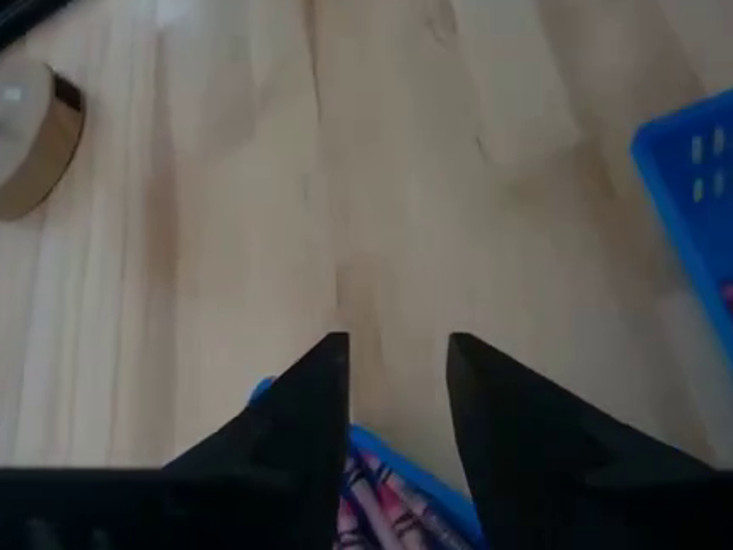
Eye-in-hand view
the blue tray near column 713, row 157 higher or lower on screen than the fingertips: higher
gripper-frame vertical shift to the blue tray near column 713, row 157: up: 1 inch
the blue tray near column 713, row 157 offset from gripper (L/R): right: 4 inches
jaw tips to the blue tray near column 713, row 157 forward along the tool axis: 4 inches
